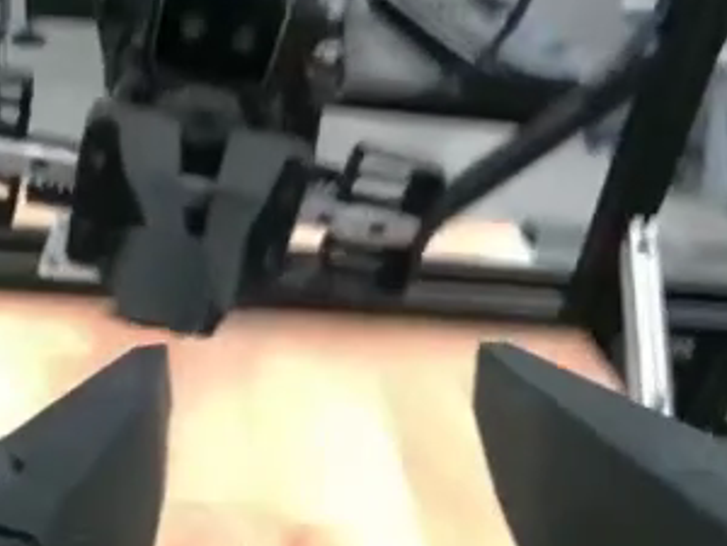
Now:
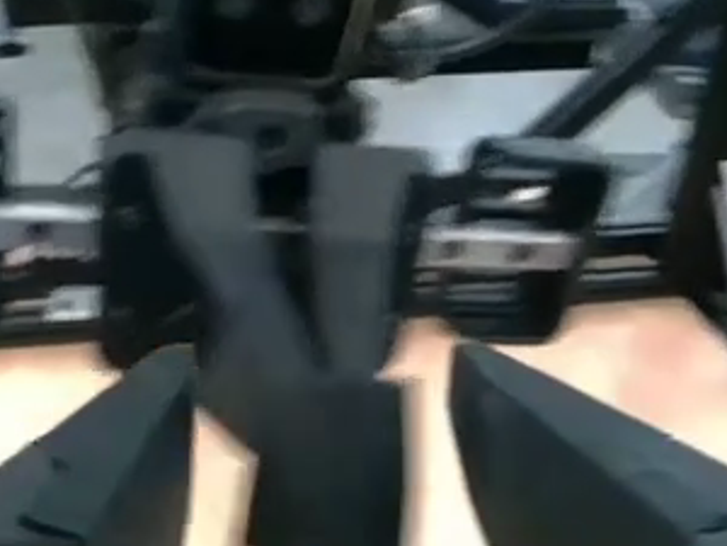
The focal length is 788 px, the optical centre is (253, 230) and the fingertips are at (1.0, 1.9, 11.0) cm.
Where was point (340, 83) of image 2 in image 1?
[266, 95]
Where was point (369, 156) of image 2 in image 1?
[265, 140]
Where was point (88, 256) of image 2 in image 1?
[68, 186]
